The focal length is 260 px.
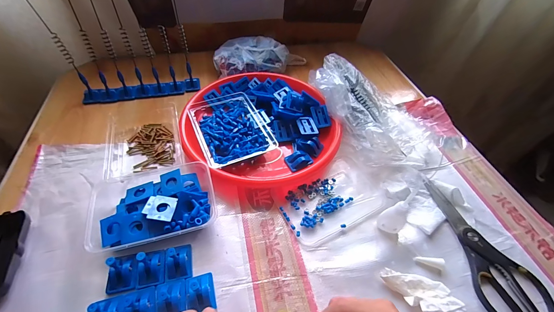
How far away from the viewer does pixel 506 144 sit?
147.8 centimetres

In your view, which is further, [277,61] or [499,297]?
[277,61]

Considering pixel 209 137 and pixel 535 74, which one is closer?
pixel 209 137

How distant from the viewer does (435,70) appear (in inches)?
37.41

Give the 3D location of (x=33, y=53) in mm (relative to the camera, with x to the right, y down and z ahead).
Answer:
(-559, -234, 573)

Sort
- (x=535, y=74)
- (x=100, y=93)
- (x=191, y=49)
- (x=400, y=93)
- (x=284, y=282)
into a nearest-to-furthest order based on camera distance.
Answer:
(x=284, y=282) → (x=100, y=93) → (x=400, y=93) → (x=191, y=49) → (x=535, y=74)

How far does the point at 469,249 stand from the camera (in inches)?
14.82

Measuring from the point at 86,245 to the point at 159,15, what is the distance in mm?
568

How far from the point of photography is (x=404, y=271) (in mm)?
356

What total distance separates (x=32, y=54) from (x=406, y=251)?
33.87 inches

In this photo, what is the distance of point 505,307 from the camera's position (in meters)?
0.340

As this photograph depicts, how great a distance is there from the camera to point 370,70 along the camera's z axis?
705 millimetres

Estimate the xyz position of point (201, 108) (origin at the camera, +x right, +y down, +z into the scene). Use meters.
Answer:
(-0.152, -0.096, 0.506)

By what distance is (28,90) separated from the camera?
0.688 meters

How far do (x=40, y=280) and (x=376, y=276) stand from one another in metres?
0.437

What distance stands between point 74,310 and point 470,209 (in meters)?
0.580

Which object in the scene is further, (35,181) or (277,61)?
(277,61)

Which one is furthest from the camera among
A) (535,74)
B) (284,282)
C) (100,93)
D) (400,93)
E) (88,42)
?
(535,74)

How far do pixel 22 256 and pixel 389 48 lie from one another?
3.490 ft

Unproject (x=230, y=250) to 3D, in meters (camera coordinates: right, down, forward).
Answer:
(-0.067, 0.134, 0.363)

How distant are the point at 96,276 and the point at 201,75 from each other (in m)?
0.478

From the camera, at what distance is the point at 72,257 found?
1.112 feet

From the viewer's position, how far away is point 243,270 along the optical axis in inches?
13.62
